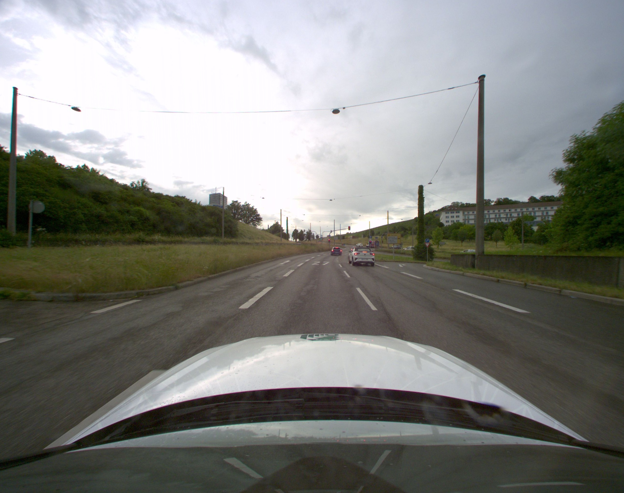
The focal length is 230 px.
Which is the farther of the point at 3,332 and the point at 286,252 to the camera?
the point at 286,252

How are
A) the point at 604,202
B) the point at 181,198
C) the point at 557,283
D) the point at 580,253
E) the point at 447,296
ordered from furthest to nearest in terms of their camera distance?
1. the point at 181,198
2. the point at 604,202
3. the point at 580,253
4. the point at 557,283
5. the point at 447,296

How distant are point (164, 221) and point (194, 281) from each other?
1209 inches

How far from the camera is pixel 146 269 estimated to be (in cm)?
860

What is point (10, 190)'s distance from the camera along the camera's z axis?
17665mm

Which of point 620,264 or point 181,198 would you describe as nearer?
point 620,264

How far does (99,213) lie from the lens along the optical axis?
2439 centimetres

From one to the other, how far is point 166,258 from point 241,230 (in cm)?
5572

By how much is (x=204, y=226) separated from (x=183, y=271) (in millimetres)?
38395

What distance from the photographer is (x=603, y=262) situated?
7893 millimetres

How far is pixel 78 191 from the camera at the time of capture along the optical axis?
82.4 ft

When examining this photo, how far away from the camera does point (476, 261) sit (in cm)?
1453

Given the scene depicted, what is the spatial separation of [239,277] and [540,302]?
11296mm

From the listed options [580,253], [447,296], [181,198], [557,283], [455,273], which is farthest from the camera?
[181,198]

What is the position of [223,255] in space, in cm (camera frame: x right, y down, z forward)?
(-557, 60, 1397)

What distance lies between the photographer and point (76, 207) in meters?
22.4

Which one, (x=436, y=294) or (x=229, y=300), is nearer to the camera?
(x=229, y=300)

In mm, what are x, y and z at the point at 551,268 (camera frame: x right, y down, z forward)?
(9696, 964, 9633)

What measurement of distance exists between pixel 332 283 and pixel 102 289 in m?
7.47

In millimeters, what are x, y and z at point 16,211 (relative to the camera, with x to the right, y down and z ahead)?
(-21879, -2428, 17053)

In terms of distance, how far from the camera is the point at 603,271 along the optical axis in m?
7.90

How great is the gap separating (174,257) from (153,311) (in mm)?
6277

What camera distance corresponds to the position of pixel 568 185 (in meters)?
11.7
